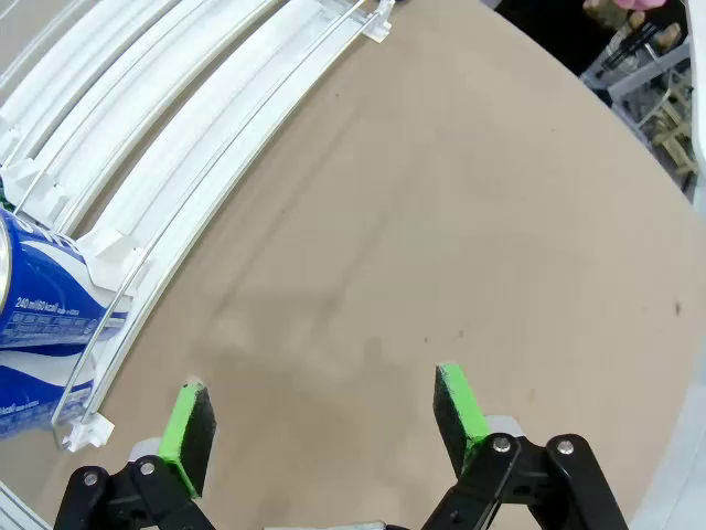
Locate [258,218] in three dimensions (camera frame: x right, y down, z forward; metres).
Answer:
(-0.061, -0.037, 0.251)

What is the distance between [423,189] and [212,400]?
20.1cm

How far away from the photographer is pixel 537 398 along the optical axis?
0.279 metres

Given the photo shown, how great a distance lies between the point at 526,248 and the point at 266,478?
0.823ft

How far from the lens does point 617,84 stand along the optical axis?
4.890ft

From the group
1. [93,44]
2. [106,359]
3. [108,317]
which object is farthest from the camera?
[93,44]

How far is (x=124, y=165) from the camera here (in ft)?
0.757

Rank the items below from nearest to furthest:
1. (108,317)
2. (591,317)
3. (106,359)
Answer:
1. (108,317)
2. (106,359)
3. (591,317)

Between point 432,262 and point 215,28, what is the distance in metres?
0.244

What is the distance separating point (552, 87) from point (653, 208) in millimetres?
171

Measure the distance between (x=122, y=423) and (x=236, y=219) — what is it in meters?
0.153

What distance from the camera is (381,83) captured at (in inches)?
11.23

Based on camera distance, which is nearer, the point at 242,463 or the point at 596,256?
the point at 242,463

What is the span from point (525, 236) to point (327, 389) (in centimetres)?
18.9

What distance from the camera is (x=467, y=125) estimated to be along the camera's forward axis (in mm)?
297

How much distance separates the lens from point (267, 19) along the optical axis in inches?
10.59

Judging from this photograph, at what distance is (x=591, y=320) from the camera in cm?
30.1

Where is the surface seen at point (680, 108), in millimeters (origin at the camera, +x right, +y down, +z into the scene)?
(1752, -894, 1497)

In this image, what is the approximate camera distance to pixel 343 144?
0.271 metres

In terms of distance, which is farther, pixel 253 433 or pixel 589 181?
pixel 589 181

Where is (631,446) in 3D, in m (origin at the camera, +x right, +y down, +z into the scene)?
(0.269, 0.166, 0.297)

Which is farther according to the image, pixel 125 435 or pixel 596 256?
pixel 596 256

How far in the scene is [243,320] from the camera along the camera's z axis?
9.50 inches
